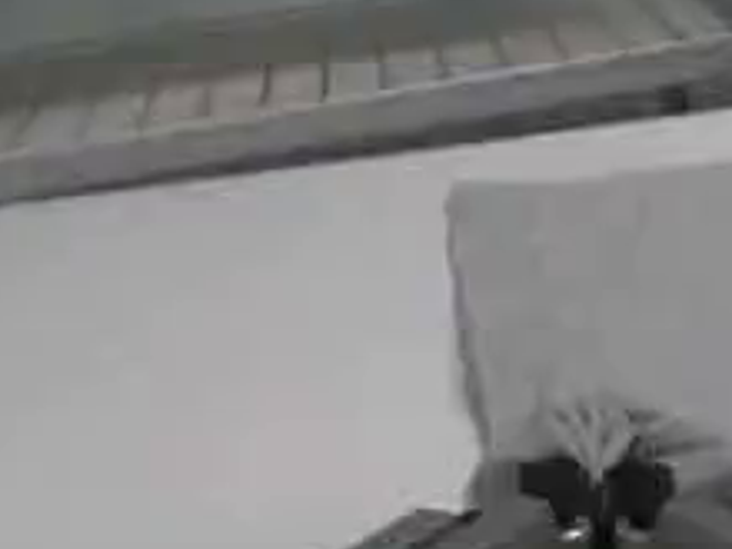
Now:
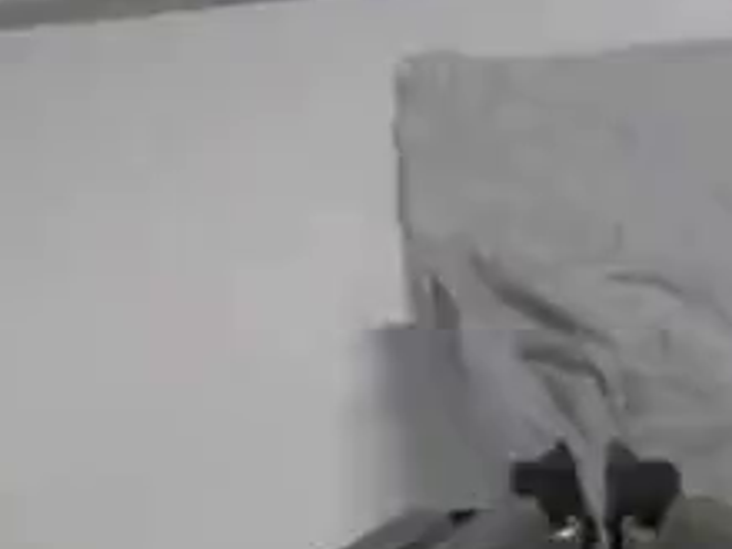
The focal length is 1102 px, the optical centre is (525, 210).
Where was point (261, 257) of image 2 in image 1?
[372, 414]
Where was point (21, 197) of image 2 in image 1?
[163, 357]
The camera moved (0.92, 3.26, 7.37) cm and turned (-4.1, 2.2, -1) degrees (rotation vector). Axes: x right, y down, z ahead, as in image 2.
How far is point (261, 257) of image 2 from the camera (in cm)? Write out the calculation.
In image 1: (372, 414)
Lens distortion: small
Corrected for the turn = (372, 414) rotated by (4.1, -2.2, 1) degrees = (328, 331)
Shift in y = 331 - 257 = 74 px
Pixels from centre = 331 - 210 = 121 px
Depth = (focal length × move down - pixels from centre × move ahead) / shift = (1102 × 3.26 - 121 × 7.37) / 74 = (3592.52 - 891.77) / 74 = 2700.75 / 74 = 36.5 cm
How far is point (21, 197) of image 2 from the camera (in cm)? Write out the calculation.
In image 1: (163, 357)
Lens distortion: small
Corrected for the turn = (163, 357) rotated by (4.1, -2.2, 1) degrees = (116, 272)
Shift in x = 116 - 21 = 95 px
Pixels from centre = 116 - 525 = -409 px
Depth = (focal length × move right - pixels from centre × move ahead) / shift = (1102 × 0.92 - (-409) × 7.37) / 95 = (1013.84 - (-3014.33)) / 95 = 4028.17 / 95 = 42.4 cm
